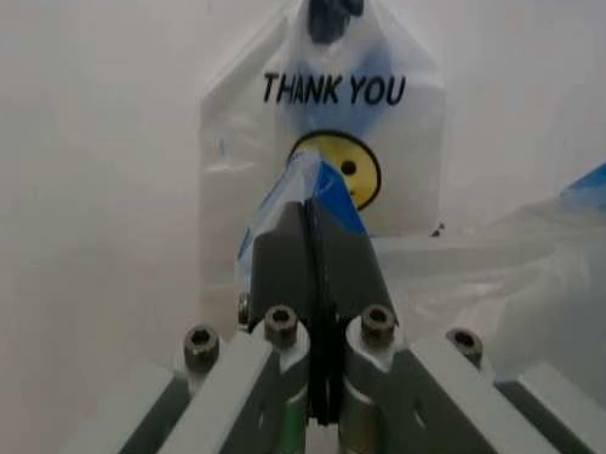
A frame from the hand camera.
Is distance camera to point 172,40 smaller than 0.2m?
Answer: no
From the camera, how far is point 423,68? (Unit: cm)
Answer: I'd estimate 47.0cm.
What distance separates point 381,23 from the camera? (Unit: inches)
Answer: Roughly 17.9in.
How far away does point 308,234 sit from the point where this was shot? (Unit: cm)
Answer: It's 12.4cm away.
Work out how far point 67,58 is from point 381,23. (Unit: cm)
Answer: It comes to 33.3cm.
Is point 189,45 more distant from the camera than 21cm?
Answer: yes
